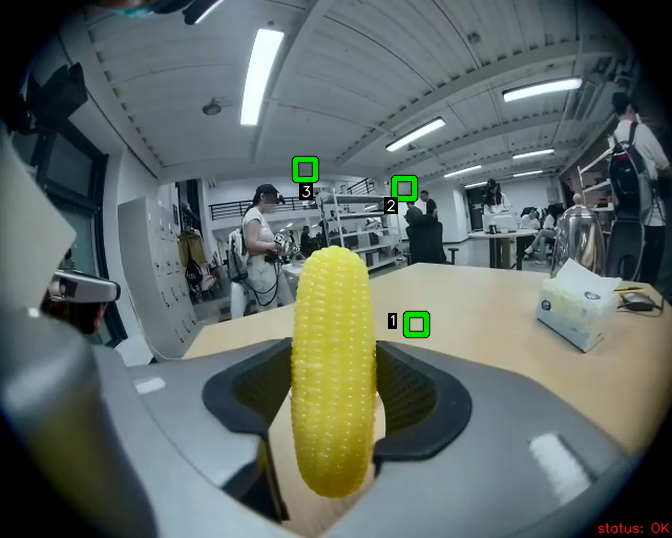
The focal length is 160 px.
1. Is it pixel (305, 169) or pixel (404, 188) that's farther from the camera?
Pixel (404, 188), I'd say.
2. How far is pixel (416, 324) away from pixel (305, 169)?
375 centimeters
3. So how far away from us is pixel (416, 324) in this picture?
It's 30 centimeters away.
